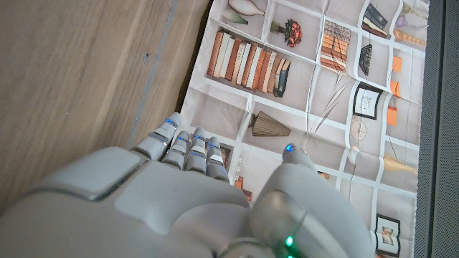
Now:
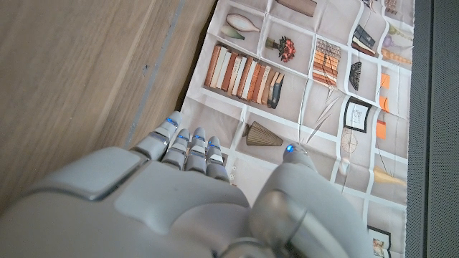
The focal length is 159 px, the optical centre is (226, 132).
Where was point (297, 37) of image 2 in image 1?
[304, 20]
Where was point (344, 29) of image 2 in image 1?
[354, 9]
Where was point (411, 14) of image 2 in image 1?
out of view
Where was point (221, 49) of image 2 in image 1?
[224, 36]
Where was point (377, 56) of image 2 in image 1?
[389, 37]
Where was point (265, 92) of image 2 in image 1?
[270, 80]
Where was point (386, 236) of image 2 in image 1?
[396, 224]
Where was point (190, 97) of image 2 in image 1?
[193, 88]
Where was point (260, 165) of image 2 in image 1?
[267, 156]
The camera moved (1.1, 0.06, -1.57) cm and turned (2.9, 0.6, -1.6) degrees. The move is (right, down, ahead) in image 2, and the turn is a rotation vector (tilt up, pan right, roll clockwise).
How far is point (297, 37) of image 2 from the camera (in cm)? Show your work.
Same point in image 1: (304, 20)
Lens distortion: small, but non-square pixels can throw off triangulation
Depth: about 59.3 cm
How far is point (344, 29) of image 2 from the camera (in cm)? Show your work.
Same point in image 1: (354, 9)
Lens distortion: small, but non-square pixels can throw off triangulation
Depth: about 63.6 cm
